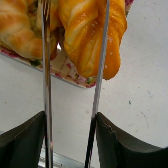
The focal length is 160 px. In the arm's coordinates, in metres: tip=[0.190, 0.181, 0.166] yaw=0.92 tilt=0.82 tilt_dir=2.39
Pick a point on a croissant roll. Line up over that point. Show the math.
Croissant roll: pixel (14, 28)
Spot straight below the gripper: (64, 101)
Gap right in the image: about -0.072 m
Gap up in the image: about 0.107 m
Image right, in the arm's axes = (cos(yaw), sin(yaw)) = (cos(0.92), sin(0.92)) = (0.606, 0.796)
Image up, in the arm's axes = (-sin(yaw), cos(yaw)) = (-0.796, 0.606)
Move = gap right * image right + gap up * image up = -0.072 * (0.606, 0.796) + 0.107 * (-0.796, 0.606) = (-0.129, 0.008) m
New position = tip + move = (0.190, 0.181) + (-0.129, 0.008) = (0.061, 0.189) m
Distance to move = sqrt((-0.129)^2 + 0.008^2) = 0.129 m
Lined up already (within 0.02 m)? 0.129 >= 0.02, so no
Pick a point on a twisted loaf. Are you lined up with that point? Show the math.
Twisted loaf: pixel (94, 35)
Spot straight below the gripper: (64, 101)
Gap right in the image: about 0.030 m
Gap up in the image: about 0.087 m
Image right, in the arm's axes = (cos(yaw), sin(yaw)) = (cos(0.92), sin(0.92)) = (0.606, 0.796)
Image up, in the arm's axes = (-sin(yaw), cos(yaw)) = (-0.796, 0.606)
Move = gap right * image right + gap up * image up = 0.030 * (0.606, 0.796) + 0.087 * (-0.796, 0.606) = (-0.051, 0.077) m
New position = tip + move = (0.190, 0.181) + (-0.051, 0.077) = (0.139, 0.258) m
Distance to move = sqrt((-0.051)^2 + 0.077^2) = 0.092 m
Lined up (within 0.02 m)? 0.092 >= 0.02, so no
